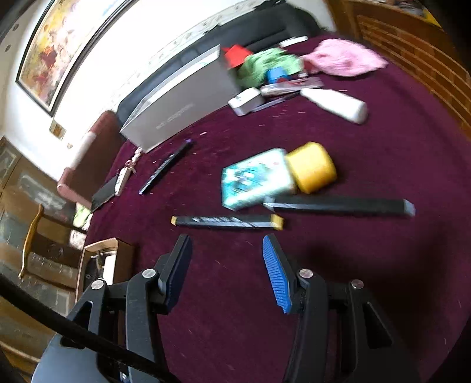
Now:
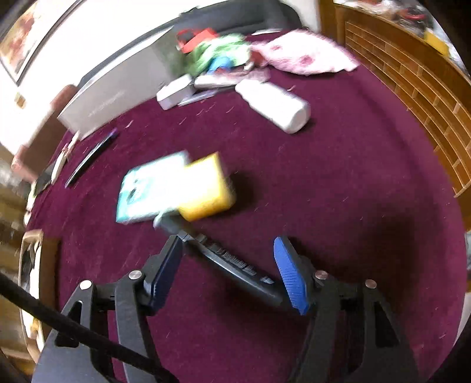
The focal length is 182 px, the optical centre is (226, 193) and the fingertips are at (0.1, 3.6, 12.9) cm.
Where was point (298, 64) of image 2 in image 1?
[343, 68]
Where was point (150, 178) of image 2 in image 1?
[257, 168]
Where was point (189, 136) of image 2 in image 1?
[275, 134]
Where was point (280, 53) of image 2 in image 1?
[325, 60]
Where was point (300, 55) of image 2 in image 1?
[343, 60]
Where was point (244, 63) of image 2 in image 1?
[297, 72]
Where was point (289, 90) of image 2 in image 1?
[341, 91]
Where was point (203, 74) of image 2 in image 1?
[266, 84]
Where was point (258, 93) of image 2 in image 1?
[324, 95]
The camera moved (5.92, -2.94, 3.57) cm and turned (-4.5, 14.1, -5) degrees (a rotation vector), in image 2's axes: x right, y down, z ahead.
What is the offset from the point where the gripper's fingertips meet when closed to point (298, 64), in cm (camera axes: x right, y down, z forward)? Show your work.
Match in image 1: (343, 68)
Lens distortion: too large to triangulate
Estimated depth ~ 18.1 cm
Right of the camera ~ 9.5 cm
Down from the camera ~ -16.9 cm
Offset = (right, down, depth) - fingertips = (9.5, -16.9, 18.1) - (0.1, 3.6, 12.9) = (9.4, -20.5, 5.2) cm
Between the fingers? no
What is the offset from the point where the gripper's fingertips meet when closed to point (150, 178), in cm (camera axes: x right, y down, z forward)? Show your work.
Match in image 1: (257, 168)
Lens distortion: too large to triangulate
Estimated depth ~ 16.1 cm
Right of the camera ~ -7.2 cm
Down from the camera ~ -1.4 cm
Offset = (right, down, depth) - fingertips = (-7.2, -1.4, 16.1) - (0.1, 3.6, 12.9) = (-7.3, -5.0, 3.2) cm
Between the fingers? no
